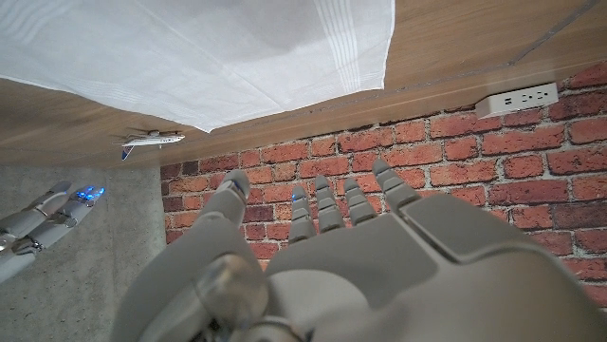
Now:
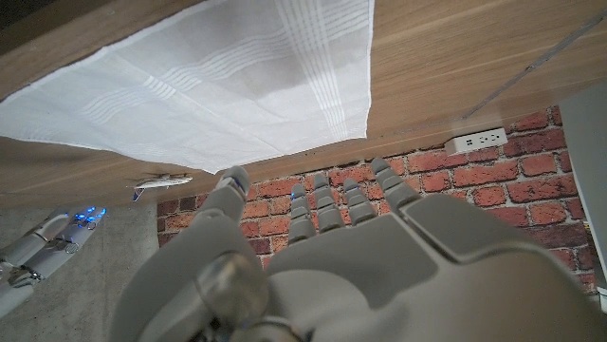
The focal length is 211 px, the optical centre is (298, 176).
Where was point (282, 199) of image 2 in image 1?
[286, 166]
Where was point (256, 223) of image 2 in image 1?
[260, 190]
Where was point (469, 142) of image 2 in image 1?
[509, 100]
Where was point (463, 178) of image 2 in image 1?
[494, 145]
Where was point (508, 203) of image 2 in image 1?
[546, 175]
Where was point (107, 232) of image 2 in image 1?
[111, 193]
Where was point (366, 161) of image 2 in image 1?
[381, 125]
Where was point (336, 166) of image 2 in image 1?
[346, 130]
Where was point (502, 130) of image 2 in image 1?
[552, 86]
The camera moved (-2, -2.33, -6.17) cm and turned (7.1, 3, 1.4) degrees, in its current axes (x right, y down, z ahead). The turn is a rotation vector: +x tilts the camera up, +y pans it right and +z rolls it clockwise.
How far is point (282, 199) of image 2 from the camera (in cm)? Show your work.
Same point in image 1: (286, 166)
Lens distortion: small
Corrected for the turn = (286, 166) rotated by (-7.1, -3, -1.4) degrees = (275, 193)
Disparity in x = 275 - 282 = -7 px, too small to triangulate
Estimated depth: about 85.7 cm
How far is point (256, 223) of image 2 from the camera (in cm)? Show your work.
Same point in image 1: (260, 190)
Lens distortion: small
Corrected for the turn = (260, 190) rotated by (-7.1, -3, -1.4) degrees = (248, 218)
Disparity in x = 248 - 256 = -8 px, too small to triangulate
Estimated depth: about 87.5 cm
